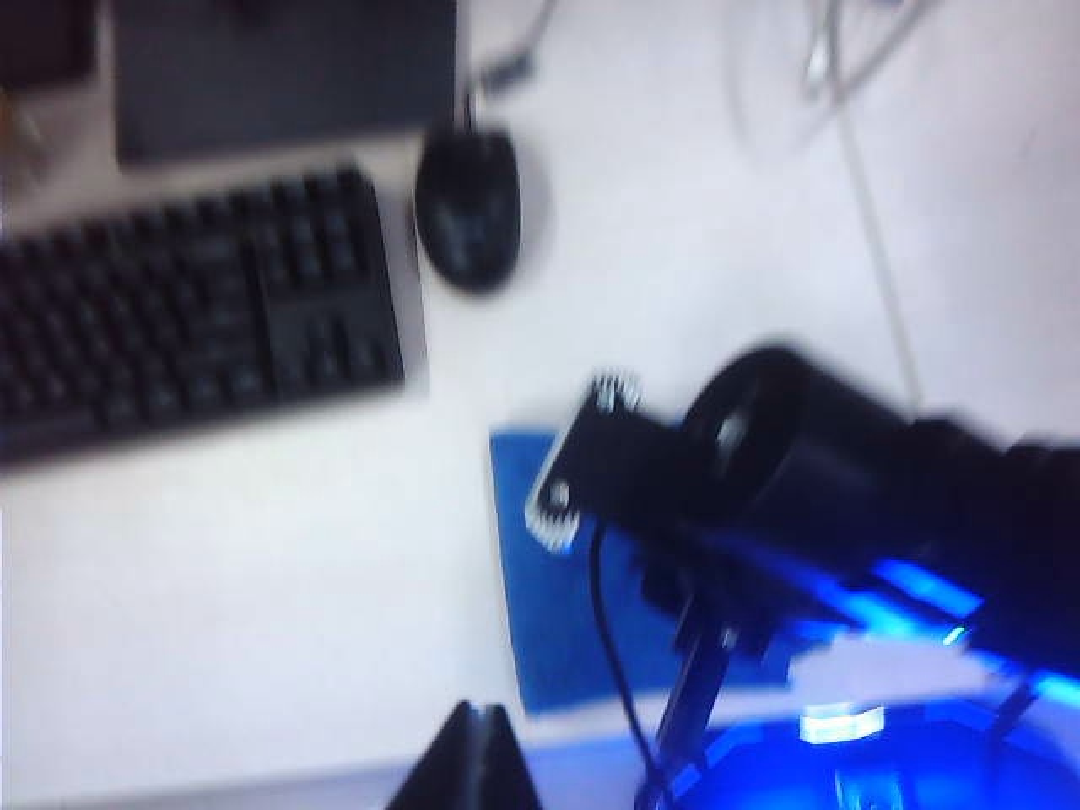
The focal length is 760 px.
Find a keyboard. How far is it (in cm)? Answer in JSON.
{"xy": [233, 302], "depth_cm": 43.7}
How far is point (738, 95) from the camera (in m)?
0.476
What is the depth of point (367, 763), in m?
0.410
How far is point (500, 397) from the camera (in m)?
0.446
